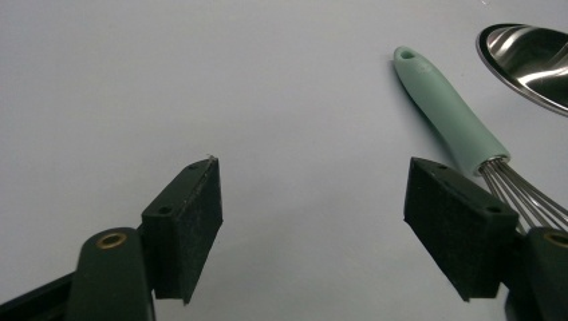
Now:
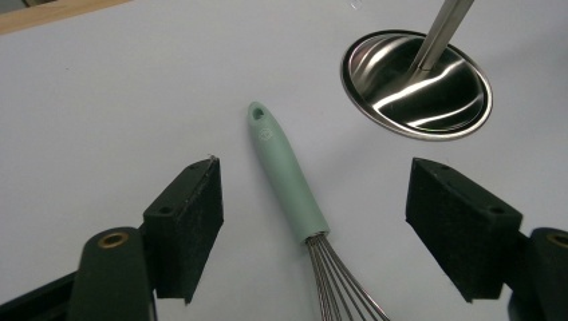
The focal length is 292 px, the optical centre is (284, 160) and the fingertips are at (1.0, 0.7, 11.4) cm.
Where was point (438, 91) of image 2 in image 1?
out of view
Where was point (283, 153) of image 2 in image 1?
[444, 85]
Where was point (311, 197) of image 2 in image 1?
[480, 127]
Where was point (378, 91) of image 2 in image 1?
[524, 66]
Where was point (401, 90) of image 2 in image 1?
[553, 68]
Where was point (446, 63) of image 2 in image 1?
out of view
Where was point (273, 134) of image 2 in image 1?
[431, 69]
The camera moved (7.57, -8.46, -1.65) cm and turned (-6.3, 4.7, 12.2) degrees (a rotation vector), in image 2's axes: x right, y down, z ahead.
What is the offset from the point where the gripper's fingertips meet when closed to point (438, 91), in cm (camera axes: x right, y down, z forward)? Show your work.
In image 1: out of view, so can't triangulate
Estimated depth ≈ 27.4 cm
Right of the camera ≈ 14.6 cm
Down from the camera ≈ -6.6 cm
From the fingertips = (right, down, depth) - fingertips = (14.6, -6.6, 27.4) - (1.0, 0.7, 11.4) = (13.6, -7.3, 16.0) cm
Would closing now pinch that exact spot? no
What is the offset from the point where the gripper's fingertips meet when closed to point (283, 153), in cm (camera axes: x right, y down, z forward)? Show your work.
In image 1: (444, 85)
Lens distortion: small
With the camera's turn undone = (444, 85) rotated by (6.3, -4.7, -12.2) degrees = (397, 23)
Parallax in y = 23 - 153 = -130 px
Pixels from centre = 23 - 160 = -137 px
Depth = (focal length * move down - pixels from centre * move ahead) / parallax = (292 * (-8.46) - (-137) * (-1.65)) / (-130) = (-2470.32 - 226.05) / (-130) = -2696.37 / (-130) = 20.7 cm
Right of the camera = (x - centre x) * depth / focal length = (283 - 284) * 20.7 / 292 = -0.1 cm
Down from the camera = (y - centre y) * depth / focal length = (153 - 160) * 20.7 / 292 = -0.5 cm
From the fingertips = (right, down, depth) - fingertips = (-0.1, -0.5, 20.7) - (1.0, 0.7, 11.4) = (-1.1, -1.2, 9.3) cm
Would closing now pinch that exact spot? no
